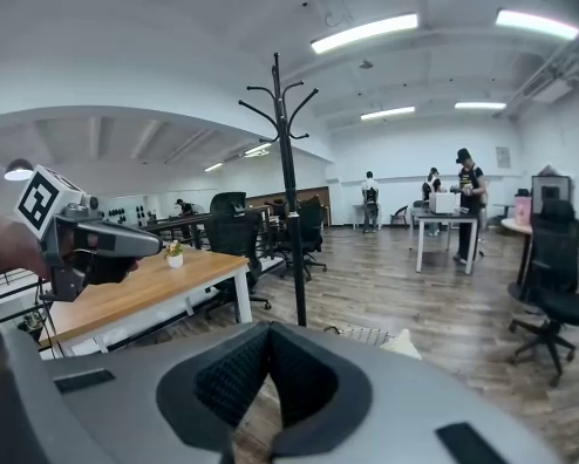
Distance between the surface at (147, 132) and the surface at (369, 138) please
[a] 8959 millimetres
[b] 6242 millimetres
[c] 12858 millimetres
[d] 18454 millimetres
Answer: b
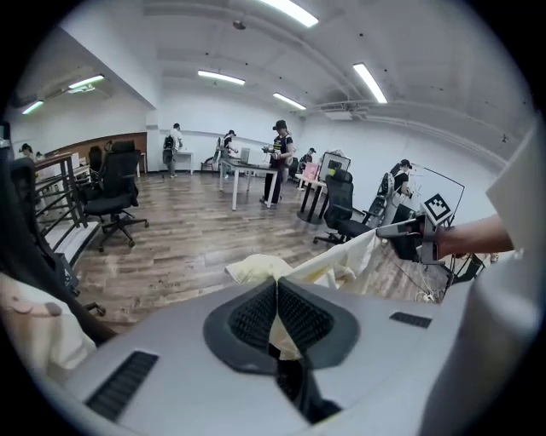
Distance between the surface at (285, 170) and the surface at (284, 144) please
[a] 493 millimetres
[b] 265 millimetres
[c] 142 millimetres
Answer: a
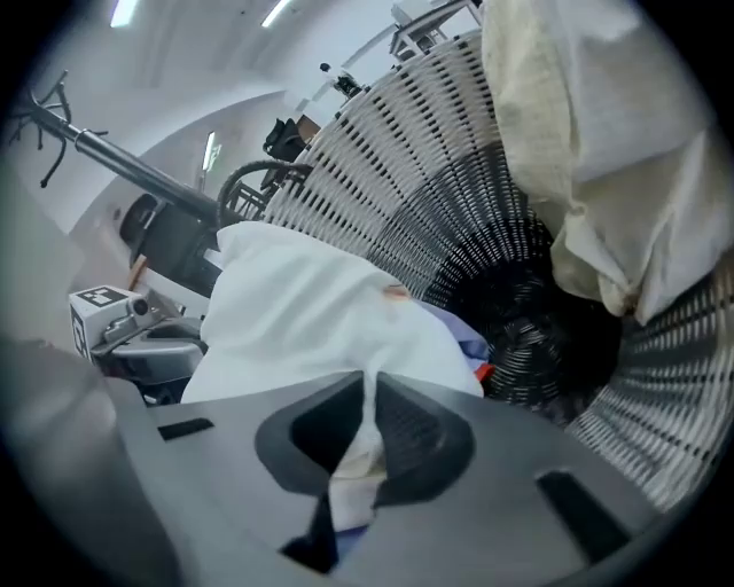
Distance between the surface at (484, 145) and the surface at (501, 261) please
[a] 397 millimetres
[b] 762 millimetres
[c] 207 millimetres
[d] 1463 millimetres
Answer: c
